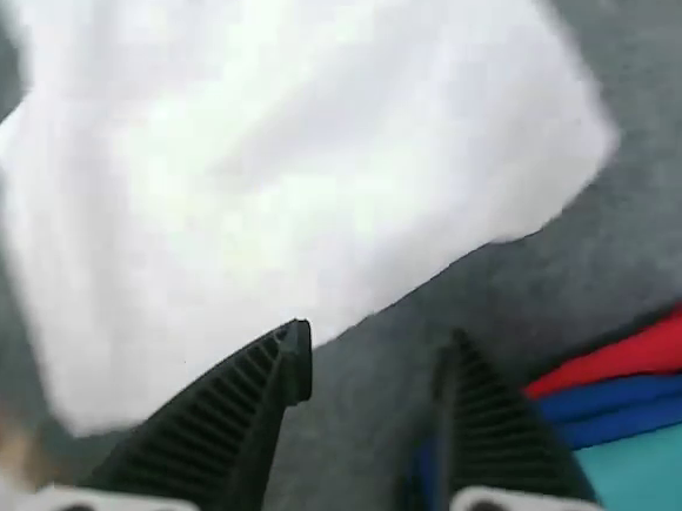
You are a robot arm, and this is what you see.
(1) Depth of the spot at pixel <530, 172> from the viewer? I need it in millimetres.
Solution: It's 224 millimetres away.
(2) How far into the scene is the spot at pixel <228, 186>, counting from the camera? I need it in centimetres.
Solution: About 19.9 centimetres from the camera.
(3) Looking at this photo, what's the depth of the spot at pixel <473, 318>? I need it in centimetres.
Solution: The spot at pixel <473, 318> sits about 23.7 centimetres away.
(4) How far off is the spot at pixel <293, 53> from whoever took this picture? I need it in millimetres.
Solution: I'd say 191 millimetres.
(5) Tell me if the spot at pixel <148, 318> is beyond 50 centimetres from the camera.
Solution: No
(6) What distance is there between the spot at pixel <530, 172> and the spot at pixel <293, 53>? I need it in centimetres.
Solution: ~11.0 centimetres
